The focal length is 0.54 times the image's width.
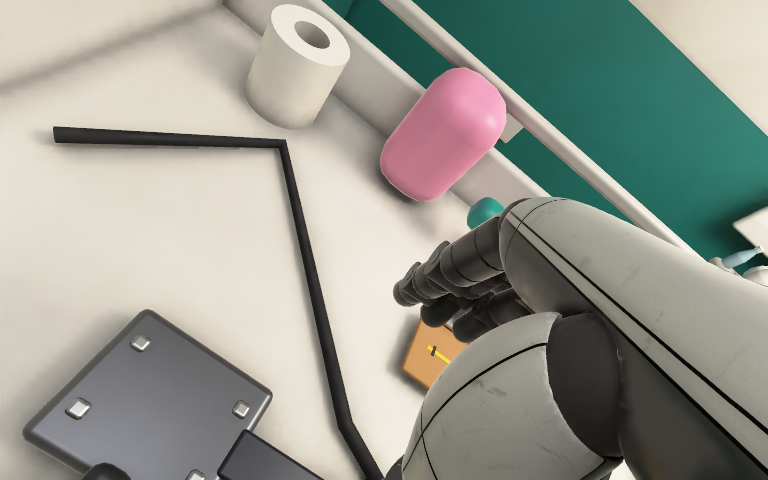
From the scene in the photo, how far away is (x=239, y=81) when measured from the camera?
615 mm

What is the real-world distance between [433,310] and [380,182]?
0.41 meters

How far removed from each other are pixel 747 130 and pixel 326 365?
6.112 ft

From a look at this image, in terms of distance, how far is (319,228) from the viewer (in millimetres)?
554

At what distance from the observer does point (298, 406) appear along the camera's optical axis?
42.5cm

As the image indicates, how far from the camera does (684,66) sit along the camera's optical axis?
1.51 m

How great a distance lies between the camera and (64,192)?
41.2 centimetres

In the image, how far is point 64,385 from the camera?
338 mm

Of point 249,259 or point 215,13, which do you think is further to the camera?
point 215,13

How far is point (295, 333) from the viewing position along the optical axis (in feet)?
1.52

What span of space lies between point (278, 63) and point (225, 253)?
0.25 metres

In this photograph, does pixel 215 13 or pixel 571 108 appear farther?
pixel 571 108

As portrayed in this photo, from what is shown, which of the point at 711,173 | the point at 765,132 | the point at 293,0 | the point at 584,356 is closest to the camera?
the point at 584,356

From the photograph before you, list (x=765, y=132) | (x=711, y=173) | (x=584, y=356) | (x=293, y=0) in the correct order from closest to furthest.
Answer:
(x=584, y=356), (x=293, y=0), (x=765, y=132), (x=711, y=173)

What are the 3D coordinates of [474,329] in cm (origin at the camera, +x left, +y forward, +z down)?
(-5.8, 27.5, 5.8)

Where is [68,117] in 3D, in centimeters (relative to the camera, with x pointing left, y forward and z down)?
(33.5, 45.2, -13.0)

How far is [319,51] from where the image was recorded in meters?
0.54

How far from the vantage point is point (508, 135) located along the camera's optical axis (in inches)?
74.61

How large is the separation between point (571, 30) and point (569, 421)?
5.907 feet

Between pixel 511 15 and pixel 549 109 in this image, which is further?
pixel 549 109

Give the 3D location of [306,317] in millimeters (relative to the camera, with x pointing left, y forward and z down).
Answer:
(87, 479, 87)

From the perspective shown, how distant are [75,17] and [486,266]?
20.43 inches

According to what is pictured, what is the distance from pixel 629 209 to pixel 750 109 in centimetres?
134.8
